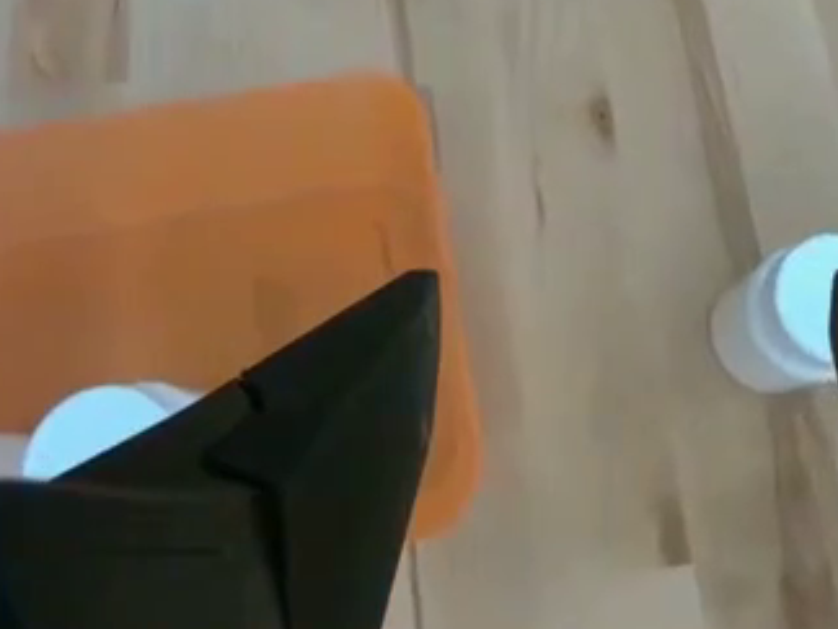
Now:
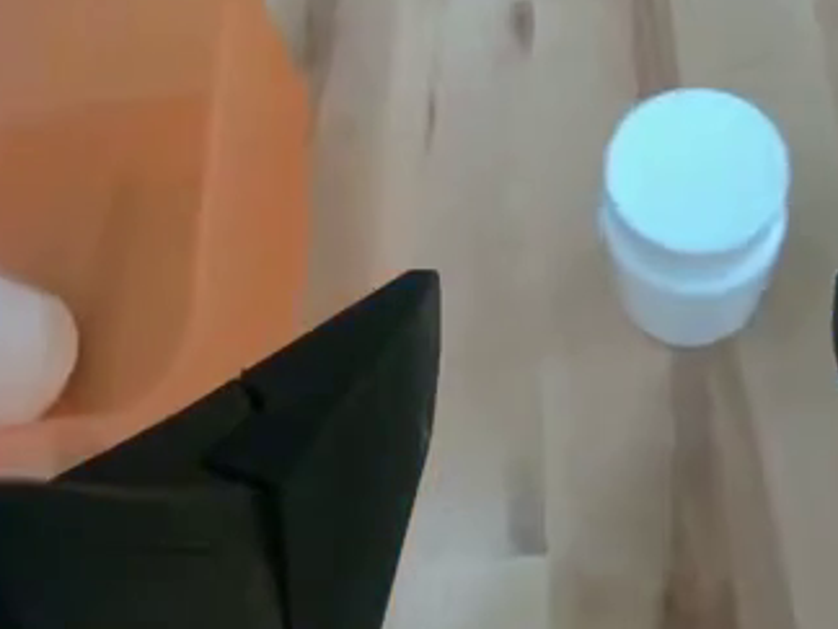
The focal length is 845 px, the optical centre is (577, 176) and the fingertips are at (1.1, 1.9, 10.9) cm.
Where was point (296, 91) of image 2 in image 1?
[430, 196]
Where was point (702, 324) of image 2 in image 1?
[786, 374]
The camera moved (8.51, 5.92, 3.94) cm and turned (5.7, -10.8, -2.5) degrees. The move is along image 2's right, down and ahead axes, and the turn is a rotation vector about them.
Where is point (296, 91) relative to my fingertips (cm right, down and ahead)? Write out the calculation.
In image 1: (430, 196)
Lens distortion: small
Corrected for the turn = (430, 196) rotated by (-5.7, 10.8, 2.5) degrees = (588, 277)
Disparity in x = 588 - 296 = 292 px
Pixels from centre = 588 - 577 = 11 px
Depth = (focal length * move right - pixels from centre * move ahead) / disparity = (845 * 8.51 - 11 * 3.94) / 292 = (7190.95 - 43.34) / 292 = 7147.61 / 292 = 24.5 cm
Right of the camera = (x - centre x) * depth / focal length = (296 - 577) * 24.5 / 845 = -8.1 cm
Down from the camera = (y - centre y) * depth / focal length = (91 - 176) * 24.5 / 845 = -2.5 cm
From the fingertips = (right, down, depth) - fingertips = (-8.1, -2.5, 24.5) - (1.1, 1.9, 10.9) = (-9.2, -4.4, 13.6) cm
Between the fingers? no
